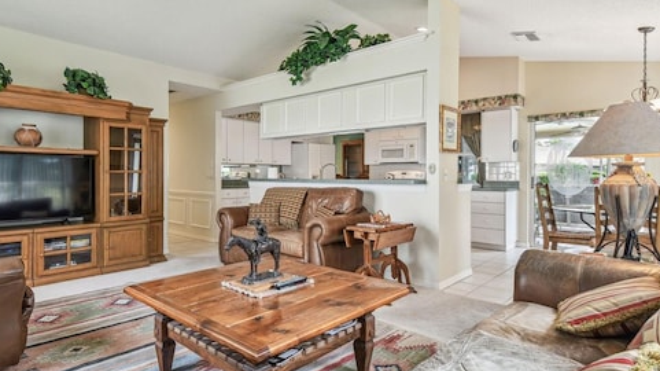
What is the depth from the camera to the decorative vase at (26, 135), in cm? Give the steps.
Edges: (13, 135), (42, 135)
Physical span parallel to the image plane ~ 30.8 cm
Span in pixels = 42 - 13 = 29 px
Focal length ~ 390 px
Distance from the camera = focal length * physical span / span in pixels = 390 * 30.8 / 29 = 414.2 cm
